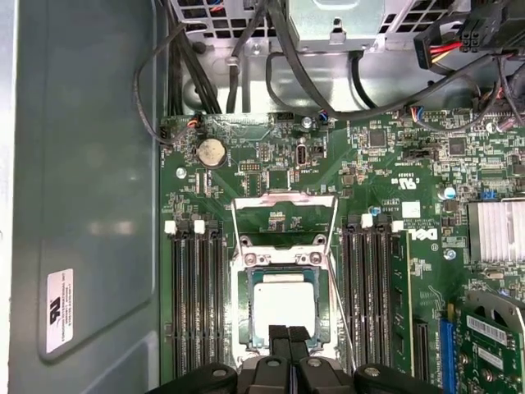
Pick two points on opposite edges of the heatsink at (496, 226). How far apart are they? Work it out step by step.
Physical size ≈ 4.1 cm
Edges: (496, 202), (496, 261)
Size in the image = 261 − 202 = 59 px
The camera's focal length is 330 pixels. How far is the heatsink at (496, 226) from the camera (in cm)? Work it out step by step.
Distance = focal length × physical size / size in the image = 330 × 4.1 / 59 = 22.9 cm
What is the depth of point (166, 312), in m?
0.24
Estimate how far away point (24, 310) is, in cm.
11.1
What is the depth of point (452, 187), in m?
0.23
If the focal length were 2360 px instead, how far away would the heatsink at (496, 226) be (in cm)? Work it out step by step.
Distance = focal length × physical size / size in the image = 2360 × 4.1 / 59 = 164.0 cm
